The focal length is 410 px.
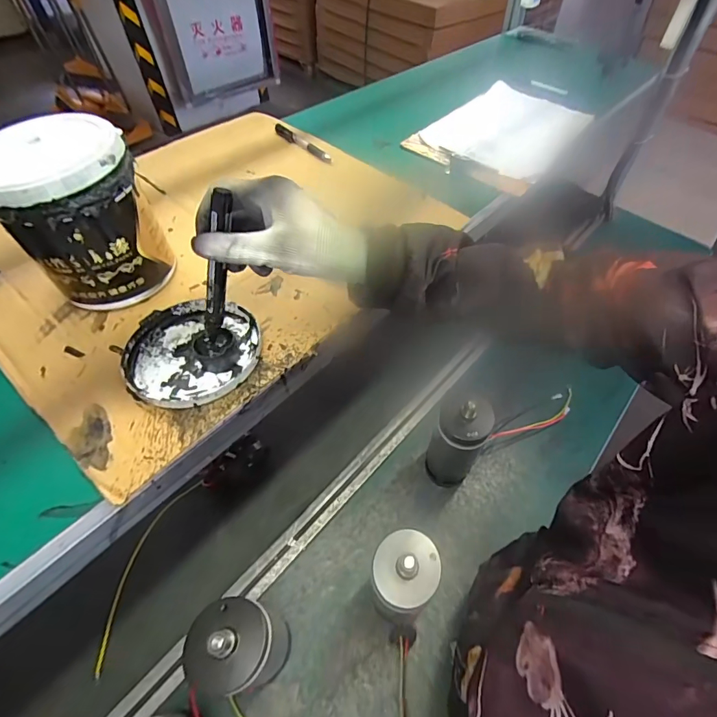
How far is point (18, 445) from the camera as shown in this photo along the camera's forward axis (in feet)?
1.30

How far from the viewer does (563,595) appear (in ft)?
1.00

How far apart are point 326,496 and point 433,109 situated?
799mm

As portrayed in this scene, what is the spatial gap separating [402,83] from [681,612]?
86.0 centimetres

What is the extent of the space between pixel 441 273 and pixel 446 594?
0.54 meters

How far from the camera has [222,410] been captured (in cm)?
39.0

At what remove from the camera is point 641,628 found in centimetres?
23.8

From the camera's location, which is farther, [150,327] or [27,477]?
[150,327]

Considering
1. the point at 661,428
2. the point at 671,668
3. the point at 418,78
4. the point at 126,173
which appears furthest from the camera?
the point at 418,78

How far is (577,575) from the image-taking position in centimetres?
30.6

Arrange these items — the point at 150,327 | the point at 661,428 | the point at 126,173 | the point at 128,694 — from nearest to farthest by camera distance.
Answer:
the point at 661,428
the point at 126,173
the point at 150,327
the point at 128,694

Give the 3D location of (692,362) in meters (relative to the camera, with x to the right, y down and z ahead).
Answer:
(0.234, 0.002, 0.265)

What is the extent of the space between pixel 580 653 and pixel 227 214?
14.81 inches

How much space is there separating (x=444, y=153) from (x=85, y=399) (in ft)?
1.90

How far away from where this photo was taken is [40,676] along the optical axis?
0.63m

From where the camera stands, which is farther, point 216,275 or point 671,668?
point 216,275

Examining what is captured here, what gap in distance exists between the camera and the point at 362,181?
2.154ft

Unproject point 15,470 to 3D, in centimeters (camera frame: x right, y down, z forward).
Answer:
(-27.2, 8.7, 38.4)

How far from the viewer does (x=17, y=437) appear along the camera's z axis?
1.308 feet

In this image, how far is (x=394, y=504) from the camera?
0.74m

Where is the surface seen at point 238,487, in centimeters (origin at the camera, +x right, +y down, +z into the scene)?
(-20.2, 21.8, 78.2)

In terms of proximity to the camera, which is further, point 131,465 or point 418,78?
point 418,78

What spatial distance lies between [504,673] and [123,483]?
0.32 meters
